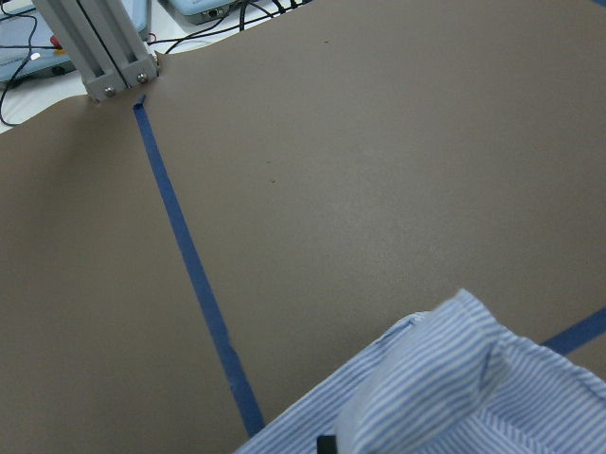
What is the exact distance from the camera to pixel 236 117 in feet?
1.221

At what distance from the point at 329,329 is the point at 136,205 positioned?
0.180 m

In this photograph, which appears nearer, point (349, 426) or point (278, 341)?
point (349, 426)

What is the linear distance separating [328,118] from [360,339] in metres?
0.186

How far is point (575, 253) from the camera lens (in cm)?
24.3

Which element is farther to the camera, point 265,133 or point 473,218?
point 265,133

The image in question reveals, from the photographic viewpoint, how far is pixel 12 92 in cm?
68.4

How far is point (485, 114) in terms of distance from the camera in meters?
0.319

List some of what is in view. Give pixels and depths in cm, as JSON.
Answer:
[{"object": "metal post", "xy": [94, 47], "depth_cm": 38.0}]

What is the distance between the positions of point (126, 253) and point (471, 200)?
234 millimetres

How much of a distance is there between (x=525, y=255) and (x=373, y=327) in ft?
0.316

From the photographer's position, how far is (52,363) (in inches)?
10.37

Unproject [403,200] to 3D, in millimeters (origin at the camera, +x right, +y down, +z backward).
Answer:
(65, -16, -288)

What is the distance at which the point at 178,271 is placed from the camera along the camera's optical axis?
0.287m

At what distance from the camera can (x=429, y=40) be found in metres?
0.385

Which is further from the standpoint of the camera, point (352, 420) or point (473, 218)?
point (473, 218)

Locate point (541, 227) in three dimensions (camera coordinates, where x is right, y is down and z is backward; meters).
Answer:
(0.139, 0.001, -0.257)

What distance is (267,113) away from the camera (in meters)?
0.367
